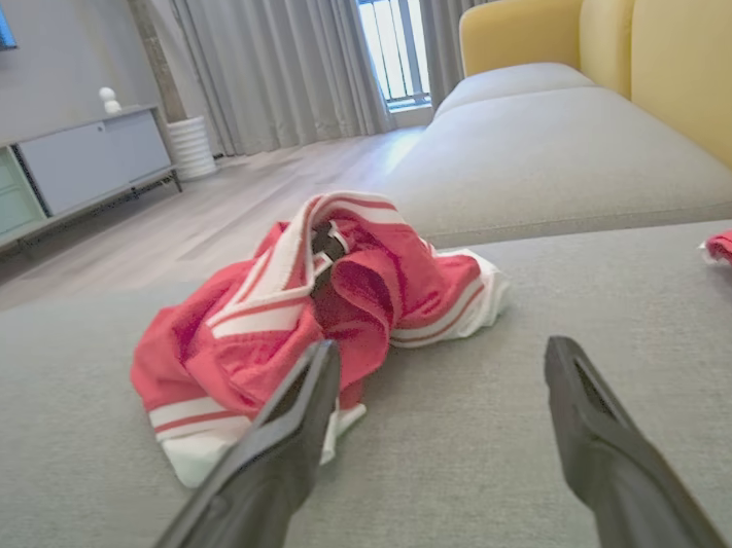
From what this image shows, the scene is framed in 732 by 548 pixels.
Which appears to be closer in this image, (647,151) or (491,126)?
(647,151)

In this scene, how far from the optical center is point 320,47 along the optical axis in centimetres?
375.9

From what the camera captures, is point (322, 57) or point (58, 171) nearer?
point (58, 171)

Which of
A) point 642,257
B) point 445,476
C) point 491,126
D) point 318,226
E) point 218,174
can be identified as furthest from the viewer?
point 218,174

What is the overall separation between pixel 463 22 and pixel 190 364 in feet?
9.32

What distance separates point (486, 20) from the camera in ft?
8.57

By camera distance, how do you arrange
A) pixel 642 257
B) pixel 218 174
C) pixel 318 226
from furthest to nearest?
pixel 218 174 > pixel 642 257 > pixel 318 226

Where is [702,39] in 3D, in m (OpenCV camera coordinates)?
(0.570, -0.403, 0.815)

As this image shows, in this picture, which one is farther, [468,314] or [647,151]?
[647,151]

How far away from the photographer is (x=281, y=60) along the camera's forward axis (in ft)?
12.68

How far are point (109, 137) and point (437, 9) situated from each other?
2.16 metres

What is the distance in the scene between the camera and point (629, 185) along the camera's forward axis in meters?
0.61

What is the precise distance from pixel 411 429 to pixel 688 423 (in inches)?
5.17

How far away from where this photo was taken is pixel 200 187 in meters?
3.26

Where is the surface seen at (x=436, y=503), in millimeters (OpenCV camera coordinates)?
(30, 99, 209)

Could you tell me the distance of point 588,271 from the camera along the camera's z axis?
1.187ft

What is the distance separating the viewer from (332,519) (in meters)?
0.22

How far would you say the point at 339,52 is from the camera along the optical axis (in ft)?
12.29

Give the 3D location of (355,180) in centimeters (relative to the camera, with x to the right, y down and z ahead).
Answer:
(-4.5, -46.5, 260.7)

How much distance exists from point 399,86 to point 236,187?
1.59m

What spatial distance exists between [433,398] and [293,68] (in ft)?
13.00

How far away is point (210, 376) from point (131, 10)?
12.090ft

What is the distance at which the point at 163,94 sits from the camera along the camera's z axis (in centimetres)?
340.7
